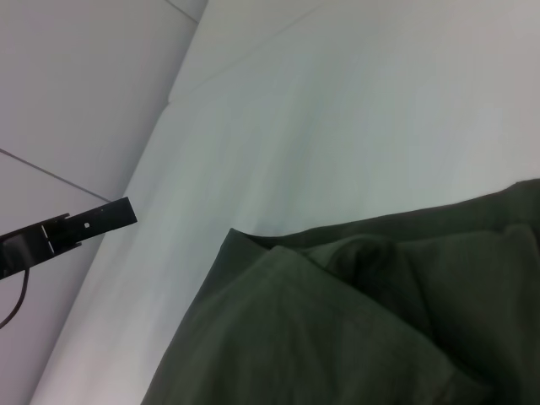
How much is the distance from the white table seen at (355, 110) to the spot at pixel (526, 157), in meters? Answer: 0.17m.
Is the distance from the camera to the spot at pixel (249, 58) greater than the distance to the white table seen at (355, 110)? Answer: Yes.
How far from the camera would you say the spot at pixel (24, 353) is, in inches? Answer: 32in.
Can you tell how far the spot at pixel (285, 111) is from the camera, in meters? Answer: 0.52m.
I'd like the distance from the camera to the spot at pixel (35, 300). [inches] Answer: 33in.
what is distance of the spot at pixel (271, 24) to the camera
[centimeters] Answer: 66cm.
